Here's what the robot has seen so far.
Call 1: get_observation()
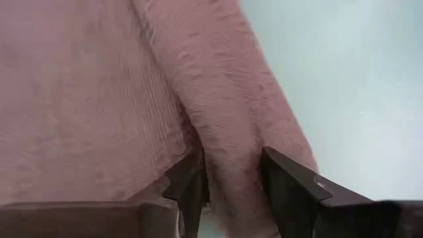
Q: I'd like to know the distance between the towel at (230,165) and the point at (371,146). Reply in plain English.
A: The 3D distance between the towel at (230,165) and the point at (371,146) comes to 13.0 cm.
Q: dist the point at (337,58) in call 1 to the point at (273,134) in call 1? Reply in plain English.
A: The distance of the point at (337,58) in call 1 from the point at (273,134) in call 1 is about 11.0 cm.
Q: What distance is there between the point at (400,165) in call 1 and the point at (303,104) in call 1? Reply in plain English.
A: The real-world distance between the point at (400,165) in call 1 and the point at (303,104) in call 1 is approximately 9.3 cm.
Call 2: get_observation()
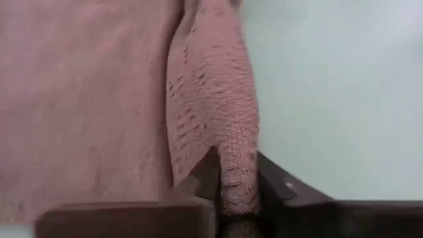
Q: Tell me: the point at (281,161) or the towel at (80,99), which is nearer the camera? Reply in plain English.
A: Of the towel at (80,99) and the point at (281,161), the one nearer the lens is the point at (281,161).
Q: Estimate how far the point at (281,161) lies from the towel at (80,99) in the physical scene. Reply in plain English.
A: Measured point to point, the towel at (80,99) and the point at (281,161) are 18.2 cm apart.
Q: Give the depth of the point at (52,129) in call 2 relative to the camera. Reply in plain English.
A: The camera sees the point at (52,129) in call 2 at a depth of 17.8 cm.
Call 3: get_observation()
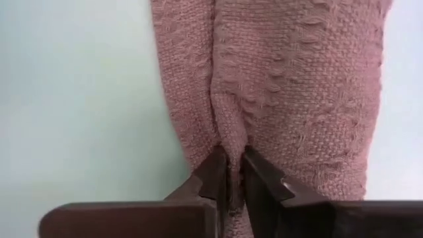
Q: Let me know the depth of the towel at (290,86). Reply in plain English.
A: Along the camera's viewing axis, the towel at (290,86) is 10.1 cm out.
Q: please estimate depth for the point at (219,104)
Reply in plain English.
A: In this image, the depth of the point at (219,104) is roughly 11.0 cm.
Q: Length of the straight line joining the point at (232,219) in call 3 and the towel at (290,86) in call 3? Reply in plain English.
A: The vector from the point at (232,219) in call 3 to the towel at (290,86) in call 3 has a length of 7.1 cm.
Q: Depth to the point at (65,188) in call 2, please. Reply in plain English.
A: The estimated depth of the point at (65,188) in call 2 from the camera is 15.8 cm.
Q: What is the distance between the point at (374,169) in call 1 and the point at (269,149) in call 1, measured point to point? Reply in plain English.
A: The estimated distance from the point at (269,149) in call 1 to the point at (374,169) in call 1 is 12.0 cm.
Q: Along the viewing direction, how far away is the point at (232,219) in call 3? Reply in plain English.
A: Relative to the camera, the point at (232,219) in call 3 sits at a depth of 10.7 cm.
